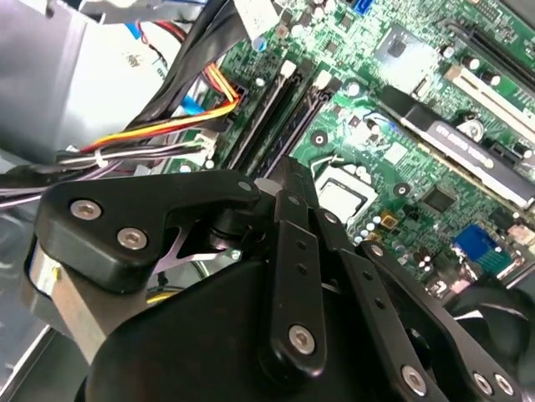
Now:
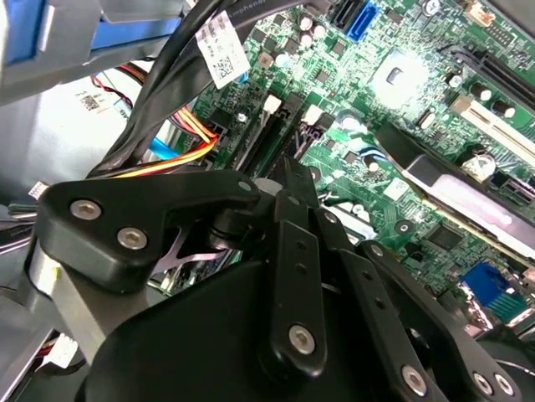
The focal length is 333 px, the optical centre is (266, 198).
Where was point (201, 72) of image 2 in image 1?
[235, 28]
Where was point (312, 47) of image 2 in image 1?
[323, 20]
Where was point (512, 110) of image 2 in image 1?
[498, 79]
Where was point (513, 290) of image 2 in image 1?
[500, 248]
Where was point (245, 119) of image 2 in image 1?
[263, 84]
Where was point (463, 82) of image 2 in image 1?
[455, 54]
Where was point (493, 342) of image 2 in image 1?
[479, 287]
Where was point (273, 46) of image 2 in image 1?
[289, 19]
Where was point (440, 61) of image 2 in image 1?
[436, 34]
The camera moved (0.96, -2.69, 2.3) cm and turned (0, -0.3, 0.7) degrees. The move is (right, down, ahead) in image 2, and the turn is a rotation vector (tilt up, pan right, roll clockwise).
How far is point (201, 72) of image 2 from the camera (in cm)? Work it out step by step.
Match in image 1: (235, 28)
Lens distortion: small
Without the rotation = (235, 28) rotated by (0, 0.3, -0.7) degrees = (235, 28)
Parallax in y = 28 - 72 = -44 px
Pixels from centre = 28 - 198 = -170 px
Depth = (focal length · move down - pixels from centre · move ahead) / parallax = (333 · (-2.69) - (-170) · 2.3) / (-44) = (-895.77 - (-391)) / (-44) = -504.77 / (-44) = 11.5 cm
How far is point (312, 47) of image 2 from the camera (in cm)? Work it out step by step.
Match in image 1: (323, 20)
Lens distortion: small
Without the rotation = (323, 20) rotated by (0, 0.3, -0.7) degrees = (323, 19)
Parallax in y = 19 - 47 = -28 px
Pixels from centre = 19 - 198 = -179 px
Depth = (focal length · move down - pixels from centre · move ahead) / parallax = (333 · (-2.69) - (-179) · 2.3) / (-28) = (-895.77 - (-411.7)) / (-28) = -484.07 / (-28) = 17.3 cm
